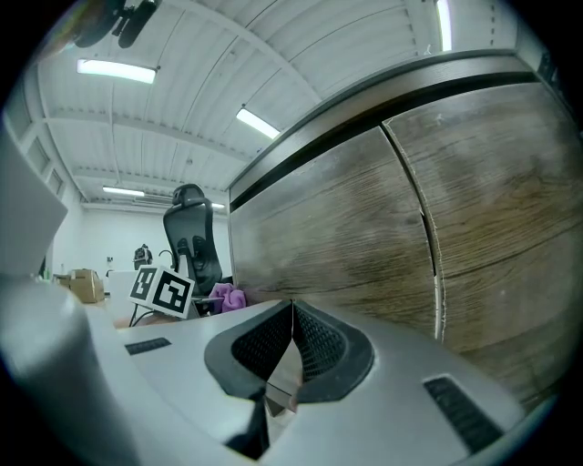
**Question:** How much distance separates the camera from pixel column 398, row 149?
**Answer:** About 0.125 metres

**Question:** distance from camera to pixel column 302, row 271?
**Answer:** About 0.203 metres

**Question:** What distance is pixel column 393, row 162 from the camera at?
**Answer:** About 0.130 metres

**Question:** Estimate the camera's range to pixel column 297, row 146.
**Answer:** About 0.216 metres

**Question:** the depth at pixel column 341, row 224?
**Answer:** About 0.170 metres

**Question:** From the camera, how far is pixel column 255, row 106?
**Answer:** About 1.721 metres

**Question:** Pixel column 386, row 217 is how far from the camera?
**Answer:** About 0.136 metres

